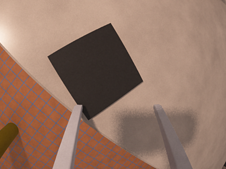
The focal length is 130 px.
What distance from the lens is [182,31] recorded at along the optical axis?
5.44 inches

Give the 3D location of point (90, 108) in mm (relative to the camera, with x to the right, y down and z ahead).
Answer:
(-18, 19, 100)

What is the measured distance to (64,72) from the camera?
0.092 metres

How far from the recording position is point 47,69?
8.9 cm

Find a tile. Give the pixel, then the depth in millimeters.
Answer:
(96, 70), 100 millimeters

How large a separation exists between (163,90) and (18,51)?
135 mm

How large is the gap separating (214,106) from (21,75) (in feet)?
2.636

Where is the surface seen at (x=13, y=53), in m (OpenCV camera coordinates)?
(-0.075, -0.024, 0.078)

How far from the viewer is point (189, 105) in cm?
14.7

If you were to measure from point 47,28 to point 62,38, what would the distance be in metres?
0.015

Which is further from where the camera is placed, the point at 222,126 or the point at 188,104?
the point at 222,126

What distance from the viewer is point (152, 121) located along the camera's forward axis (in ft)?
0.411

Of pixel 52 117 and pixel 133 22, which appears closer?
pixel 133 22

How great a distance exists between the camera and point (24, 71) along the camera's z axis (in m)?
0.611

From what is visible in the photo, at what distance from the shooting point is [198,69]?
15.2 centimetres

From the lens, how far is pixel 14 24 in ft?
0.251

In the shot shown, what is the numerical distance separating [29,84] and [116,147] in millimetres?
682

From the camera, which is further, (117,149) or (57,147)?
(117,149)
